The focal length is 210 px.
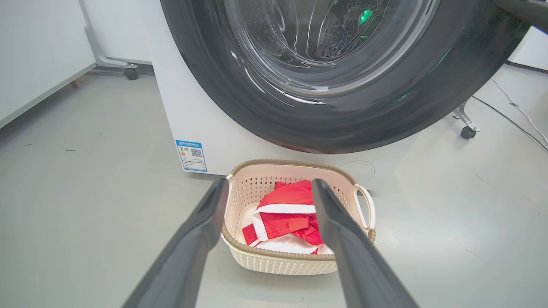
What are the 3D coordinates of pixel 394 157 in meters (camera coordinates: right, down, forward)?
(0.289, 0.019, 0.503)

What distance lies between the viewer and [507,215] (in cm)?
60.1

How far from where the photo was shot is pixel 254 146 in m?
0.512

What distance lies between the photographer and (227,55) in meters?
0.371

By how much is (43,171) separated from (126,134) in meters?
0.241

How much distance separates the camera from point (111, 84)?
3.281ft

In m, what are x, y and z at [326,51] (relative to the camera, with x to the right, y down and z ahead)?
(0.098, -0.183, 0.390)

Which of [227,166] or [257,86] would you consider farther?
[227,166]

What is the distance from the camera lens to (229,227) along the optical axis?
1.279 ft

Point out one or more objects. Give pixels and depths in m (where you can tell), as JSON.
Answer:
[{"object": "white washing machine", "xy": [205, 111], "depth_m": 0.460}, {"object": "washing machine door", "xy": [427, 94], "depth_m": 0.346}, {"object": "caster", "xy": [466, 130], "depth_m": 0.912}, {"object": "wheeled stand leg", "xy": [130, 73], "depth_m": 1.061}, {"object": "basket", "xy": [278, 261], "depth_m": 0.315}, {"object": "floor cable", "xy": [521, 111]}]

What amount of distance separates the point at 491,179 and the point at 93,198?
126.3cm

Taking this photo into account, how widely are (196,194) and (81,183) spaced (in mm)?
317

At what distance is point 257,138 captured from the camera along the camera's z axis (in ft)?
1.618

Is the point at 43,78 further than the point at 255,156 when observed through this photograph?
Yes

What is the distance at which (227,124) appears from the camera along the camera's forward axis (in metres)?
0.475

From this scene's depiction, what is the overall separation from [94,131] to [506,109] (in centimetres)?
214.8

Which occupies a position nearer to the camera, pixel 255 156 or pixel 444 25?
pixel 444 25

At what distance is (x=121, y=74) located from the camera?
1087 millimetres
